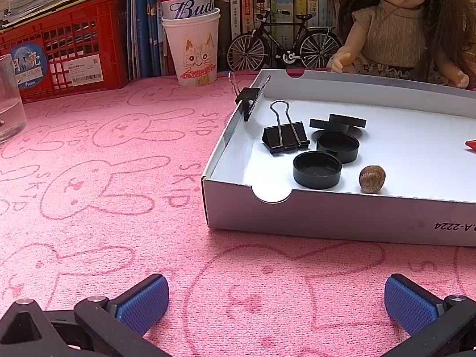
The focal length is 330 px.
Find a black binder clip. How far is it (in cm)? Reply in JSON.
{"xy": [279, 138], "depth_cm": 26.3}
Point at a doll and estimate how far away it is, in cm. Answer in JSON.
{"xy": [406, 10], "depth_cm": 34.6}
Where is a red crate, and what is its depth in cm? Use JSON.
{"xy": [88, 29], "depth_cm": 38.6}
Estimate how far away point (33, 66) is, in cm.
40.9
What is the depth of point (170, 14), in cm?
35.4
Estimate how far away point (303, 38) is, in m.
0.453
